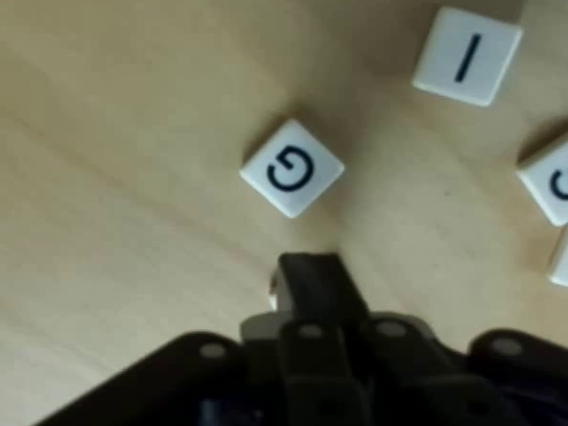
| measured depth of point [111, 407] | 10.2 cm |
| measured depth of point [213, 285] | 18.6 cm |
| distance camera to point [379, 205] | 18.0 cm |
| direct distance point [111, 407]–point [303, 26] | 9.8 cm |
| point [40, 3] vs point [100, 395] farther | point [40, 3] |
